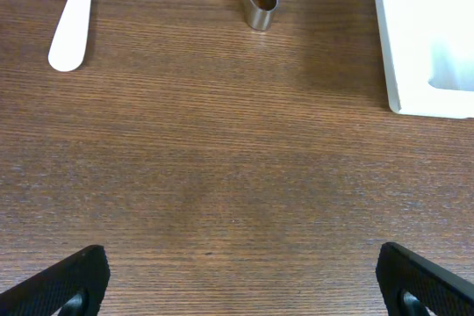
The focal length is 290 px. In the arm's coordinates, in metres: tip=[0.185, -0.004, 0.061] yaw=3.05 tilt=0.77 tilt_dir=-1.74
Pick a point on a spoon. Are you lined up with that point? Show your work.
Spoon: pixel (67, 49)
Spot straight below the gripper: (232, 255)
Offset right in the image ≈ -0.115 m
Offset up in the image ≈ 0.131 m
Image right, in the arm's axes = (cos(yaw), sin(yaw)) = (cos(3.05), sin(3.05)) = (-0.996, 0.091)
Image up, in the arm's axes = (-sin(yaw), cos(yaw)) = (-0.091, -0.996)
Move = offset right * image right + offset up * image up = -0.115 * (-0.996, 0.091) + 0.131 * (-0.091, -0.996) = (0.103, -0.141) m
New position = tip + move = (0.185, -0.004) + (0.103, -0.141) = (0.288, -0.145) m
Distance to move = sqrt(0.103^2 + (-0.141)^2) = 0.175 m
Lined up (within 0.02 m)? 0.175 >= 0.02, so no
